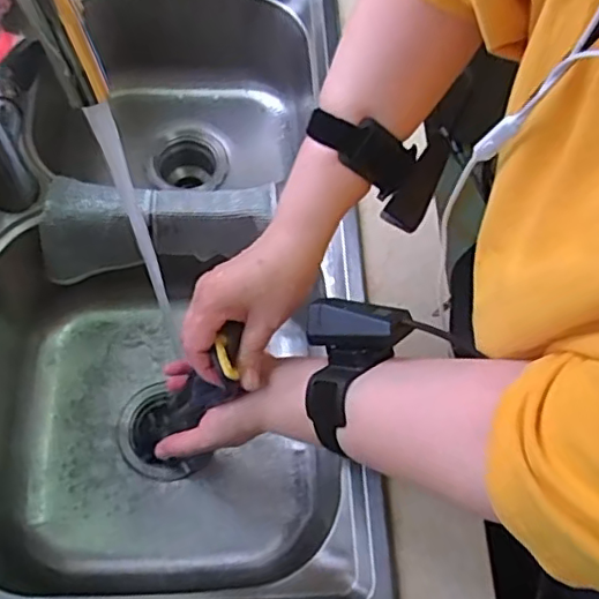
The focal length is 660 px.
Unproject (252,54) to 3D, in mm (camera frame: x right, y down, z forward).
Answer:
(-66, -331, 891)

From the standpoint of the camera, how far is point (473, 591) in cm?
52.9

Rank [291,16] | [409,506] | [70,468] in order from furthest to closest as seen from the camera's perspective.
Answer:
[291,16], [70,468], [409,506]

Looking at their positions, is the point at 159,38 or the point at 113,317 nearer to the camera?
the point at 113,317

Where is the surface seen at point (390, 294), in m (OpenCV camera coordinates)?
(0.088, -0.004, 0.651)

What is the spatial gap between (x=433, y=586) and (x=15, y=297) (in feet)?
1.701

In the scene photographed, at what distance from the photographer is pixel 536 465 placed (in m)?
0.303

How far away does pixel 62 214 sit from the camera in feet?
2.185

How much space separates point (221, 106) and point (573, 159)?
2.154 ft

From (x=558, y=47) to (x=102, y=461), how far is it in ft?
2.006

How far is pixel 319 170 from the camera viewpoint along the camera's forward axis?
465mm

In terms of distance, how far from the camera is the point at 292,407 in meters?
0.477

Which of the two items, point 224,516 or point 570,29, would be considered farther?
point 224,516

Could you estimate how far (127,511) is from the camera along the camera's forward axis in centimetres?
70.7

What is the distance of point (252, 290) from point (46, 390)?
38.7cm

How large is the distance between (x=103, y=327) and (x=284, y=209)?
0.388 metres

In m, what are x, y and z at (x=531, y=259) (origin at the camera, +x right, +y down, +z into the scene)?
(0.133, -0.023, 0.386)

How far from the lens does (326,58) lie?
0.807 m

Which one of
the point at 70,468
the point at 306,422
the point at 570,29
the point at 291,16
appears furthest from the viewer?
the point at 291,16

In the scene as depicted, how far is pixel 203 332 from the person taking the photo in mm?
481

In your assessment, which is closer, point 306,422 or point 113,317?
point 306,422

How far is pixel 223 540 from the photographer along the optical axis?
68.4 centimetres

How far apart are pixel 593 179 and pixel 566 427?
122 millimetres
